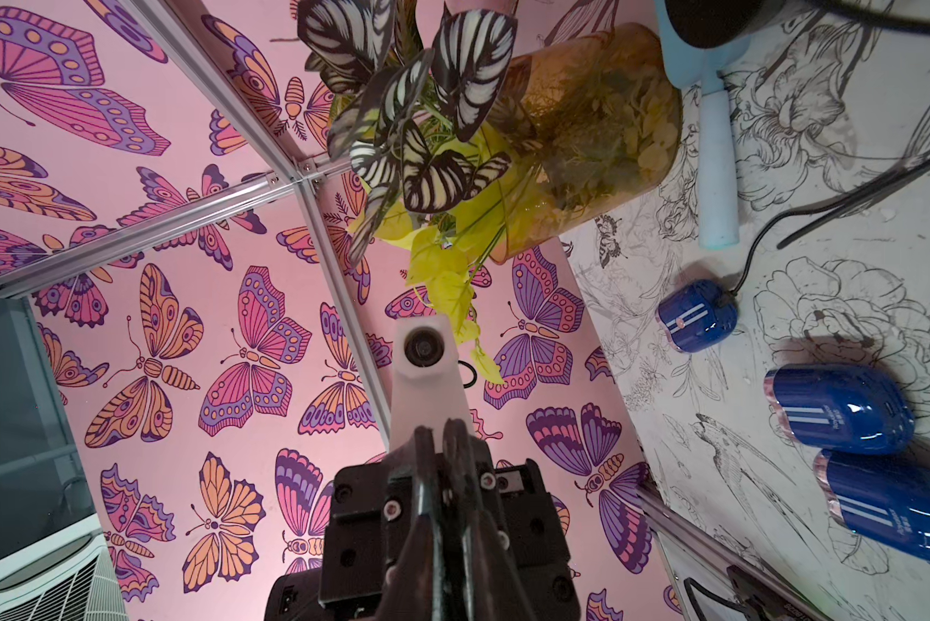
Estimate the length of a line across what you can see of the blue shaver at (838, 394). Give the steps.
Physical span ≈ 5.5 cm
Edge pixels: (835, 449), (841, 364)
Span in pixels = √((841 - 835)² + (449 - 364)²) = 85 px
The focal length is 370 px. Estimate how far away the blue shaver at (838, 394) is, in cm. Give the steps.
Depth = focal length × physical span / span in pixels = 370 × 5.5 / 85 = 23.9 cm
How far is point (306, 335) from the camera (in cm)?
70.2
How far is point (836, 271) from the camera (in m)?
0.236
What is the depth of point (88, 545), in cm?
173.9
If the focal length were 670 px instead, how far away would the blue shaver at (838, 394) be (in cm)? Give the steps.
Depth = focal length × physical span / span in pixels = 670 × 5.5 / 85 = 43.4 cm
